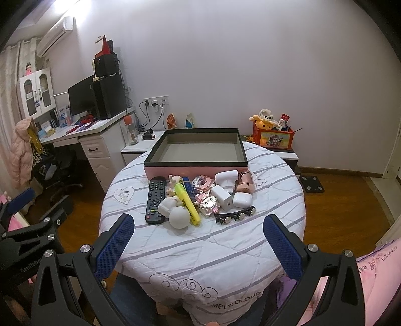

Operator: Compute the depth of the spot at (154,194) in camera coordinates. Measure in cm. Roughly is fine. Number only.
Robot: 38
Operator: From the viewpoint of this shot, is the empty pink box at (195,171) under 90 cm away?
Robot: yes
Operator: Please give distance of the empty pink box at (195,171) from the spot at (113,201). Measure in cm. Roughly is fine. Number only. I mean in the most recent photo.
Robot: 24
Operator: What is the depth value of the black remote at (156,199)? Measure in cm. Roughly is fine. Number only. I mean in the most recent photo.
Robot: 36
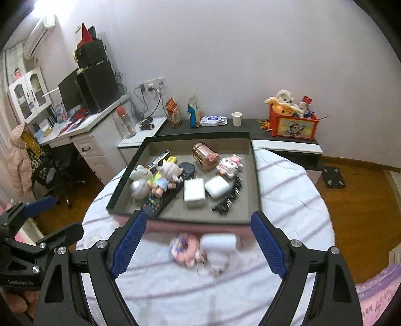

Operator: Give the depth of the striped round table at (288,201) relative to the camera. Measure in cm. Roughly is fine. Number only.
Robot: 27
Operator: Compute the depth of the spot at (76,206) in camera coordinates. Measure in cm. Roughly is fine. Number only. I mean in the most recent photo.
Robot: 131
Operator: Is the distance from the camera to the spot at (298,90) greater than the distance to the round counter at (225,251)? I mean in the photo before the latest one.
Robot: yes
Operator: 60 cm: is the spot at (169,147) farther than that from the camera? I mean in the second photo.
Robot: no
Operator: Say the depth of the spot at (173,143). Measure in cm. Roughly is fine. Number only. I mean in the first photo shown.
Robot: 61
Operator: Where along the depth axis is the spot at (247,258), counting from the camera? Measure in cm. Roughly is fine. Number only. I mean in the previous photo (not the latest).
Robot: 24
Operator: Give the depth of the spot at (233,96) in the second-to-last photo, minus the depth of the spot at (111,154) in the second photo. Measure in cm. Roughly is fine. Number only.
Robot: 16
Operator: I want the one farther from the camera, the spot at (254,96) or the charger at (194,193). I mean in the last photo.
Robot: spot at (254,96)
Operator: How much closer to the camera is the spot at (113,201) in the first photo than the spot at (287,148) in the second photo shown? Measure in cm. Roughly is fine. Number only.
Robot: 45
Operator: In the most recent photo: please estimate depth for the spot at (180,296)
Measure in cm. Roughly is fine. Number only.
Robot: 18
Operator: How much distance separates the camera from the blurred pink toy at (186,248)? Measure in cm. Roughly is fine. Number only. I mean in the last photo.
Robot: 23
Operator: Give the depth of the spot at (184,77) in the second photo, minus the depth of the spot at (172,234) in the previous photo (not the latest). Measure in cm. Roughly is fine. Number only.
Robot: 70
